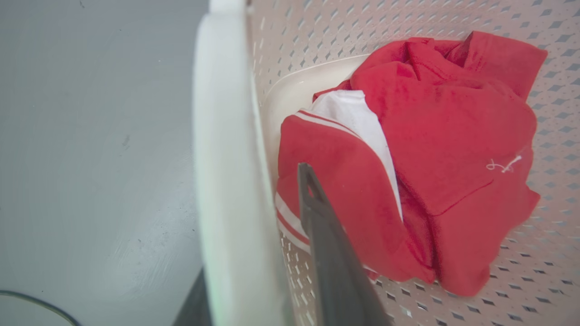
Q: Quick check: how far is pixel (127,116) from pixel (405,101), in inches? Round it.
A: Approximately 18 in
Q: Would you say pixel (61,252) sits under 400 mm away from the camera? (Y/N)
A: Y
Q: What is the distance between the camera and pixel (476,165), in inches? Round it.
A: Approximately 8 in
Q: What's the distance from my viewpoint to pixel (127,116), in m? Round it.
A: Approximately 0.41 m
